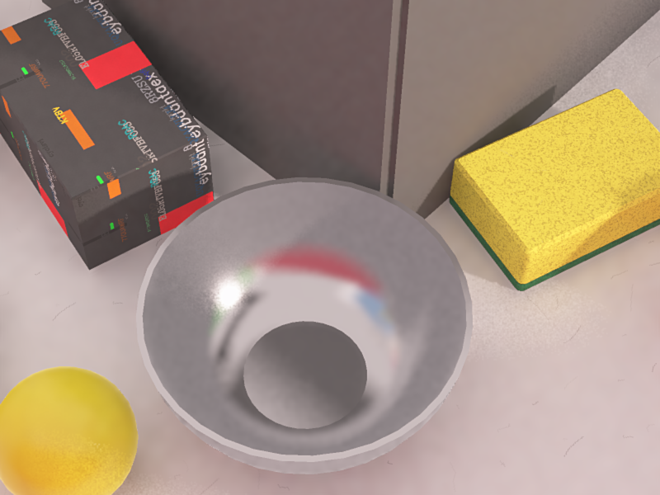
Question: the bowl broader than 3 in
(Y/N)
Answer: Y

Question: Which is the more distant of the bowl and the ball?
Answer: the bowl

